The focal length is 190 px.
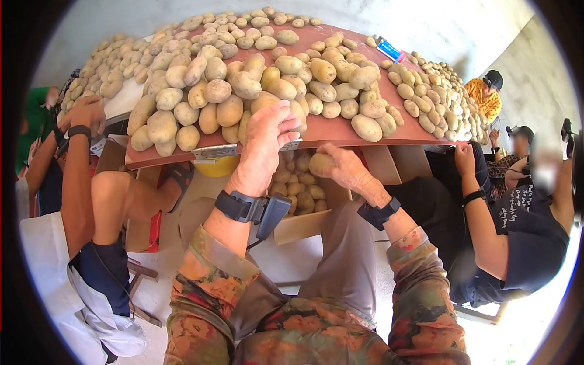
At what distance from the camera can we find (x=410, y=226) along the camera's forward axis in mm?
293

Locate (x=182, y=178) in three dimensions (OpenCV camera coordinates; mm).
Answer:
(-507, 1, 680)

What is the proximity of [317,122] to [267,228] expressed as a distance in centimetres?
32.1

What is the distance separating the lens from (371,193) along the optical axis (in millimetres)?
327

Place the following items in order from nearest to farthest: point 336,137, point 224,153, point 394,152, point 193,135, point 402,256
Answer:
1. point 402,256
2. point 193,135
3. point 224,153
4. point 336,137
5. point 394,152

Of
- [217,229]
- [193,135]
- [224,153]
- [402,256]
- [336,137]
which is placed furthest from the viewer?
[336,137]

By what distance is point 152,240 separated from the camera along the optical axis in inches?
21.31

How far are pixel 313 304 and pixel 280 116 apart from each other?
374mm

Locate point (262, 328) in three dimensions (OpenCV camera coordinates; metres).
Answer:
(-0.076, 0.291, 0.271)

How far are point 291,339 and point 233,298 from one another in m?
0.11

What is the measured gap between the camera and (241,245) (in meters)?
0.24

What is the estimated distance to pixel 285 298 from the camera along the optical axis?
1.233 feet

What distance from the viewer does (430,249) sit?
260mm

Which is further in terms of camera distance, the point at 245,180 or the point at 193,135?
the point at 193,135

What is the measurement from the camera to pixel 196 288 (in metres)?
0.19

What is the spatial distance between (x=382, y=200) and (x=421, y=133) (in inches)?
19.44

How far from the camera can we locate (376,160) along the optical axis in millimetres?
797

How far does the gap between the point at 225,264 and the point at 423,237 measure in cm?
32.7

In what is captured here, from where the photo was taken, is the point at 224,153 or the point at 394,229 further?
the point at 224,153

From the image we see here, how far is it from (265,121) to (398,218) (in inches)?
10.89

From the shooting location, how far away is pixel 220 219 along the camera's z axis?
22.1cm

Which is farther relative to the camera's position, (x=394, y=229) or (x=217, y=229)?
(x=394, y=229)

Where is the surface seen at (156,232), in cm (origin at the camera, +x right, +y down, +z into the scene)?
(-60.8, 22.7, 58.1)
